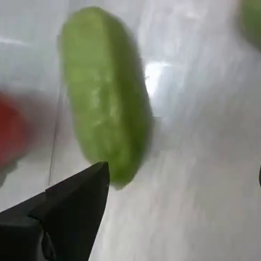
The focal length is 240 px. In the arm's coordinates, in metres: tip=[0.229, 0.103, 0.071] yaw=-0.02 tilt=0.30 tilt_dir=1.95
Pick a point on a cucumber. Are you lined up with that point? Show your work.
Cucumber: at (105, 94)
Where the gripper would land: (188, 148)
Offset right in the picture ≈ -0.052 m
Offset up in the picture ≈ 0.041 m
Picture right, in the arm's axes = (cos(yaw), sin(yaw)) = (cos(-0.02), sin(-0.02)) = (1.000, -0.020)
Picture up, in the arm's axes = (-sin(yaw), cos(yaw)) = (0.020, 1.000)
Move = offset right × picture right + offset up × picture up = -0.052 × (1.000, -0.020) + 0.041 × (0.020, 1.000) = (-0.051, 0.042) m
Target = tip + move = (0.229, 0.103) + (-0.051, 0.042) = (0.178, 0.145) m
Distance to move = √((-0.051)² + 0.042²) = 0.066 m
Lined up (within 0.02 m)? 0.066 ≥ 0.02, so no
